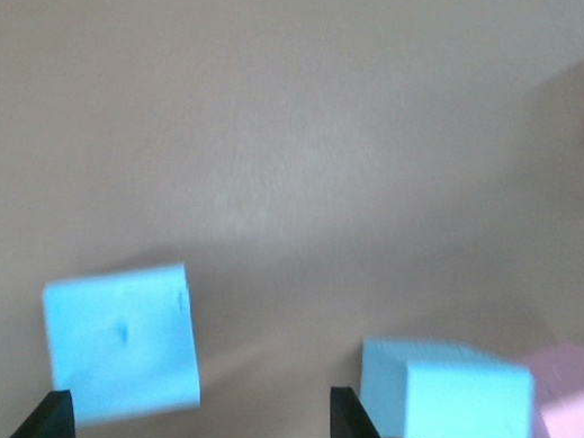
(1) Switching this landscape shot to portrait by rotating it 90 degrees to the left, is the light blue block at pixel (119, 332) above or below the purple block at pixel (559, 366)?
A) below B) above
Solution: A
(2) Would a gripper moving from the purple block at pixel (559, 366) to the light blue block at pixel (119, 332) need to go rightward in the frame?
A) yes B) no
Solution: B
